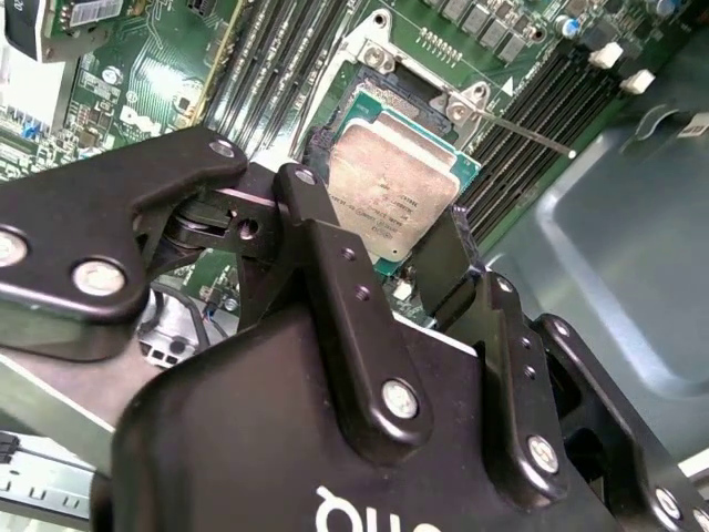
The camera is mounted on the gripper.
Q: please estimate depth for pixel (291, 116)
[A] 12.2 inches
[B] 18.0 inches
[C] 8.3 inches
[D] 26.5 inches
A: [C]
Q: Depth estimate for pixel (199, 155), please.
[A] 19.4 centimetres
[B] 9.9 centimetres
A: [B]
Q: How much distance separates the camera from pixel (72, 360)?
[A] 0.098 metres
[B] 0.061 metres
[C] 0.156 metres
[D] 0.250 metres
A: [B]
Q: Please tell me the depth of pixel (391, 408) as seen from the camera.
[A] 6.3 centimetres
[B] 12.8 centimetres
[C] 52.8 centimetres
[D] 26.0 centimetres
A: [A]
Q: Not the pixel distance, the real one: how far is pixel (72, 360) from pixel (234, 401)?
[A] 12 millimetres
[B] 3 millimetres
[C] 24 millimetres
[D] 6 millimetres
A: [C]
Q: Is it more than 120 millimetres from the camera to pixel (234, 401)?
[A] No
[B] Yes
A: [A]
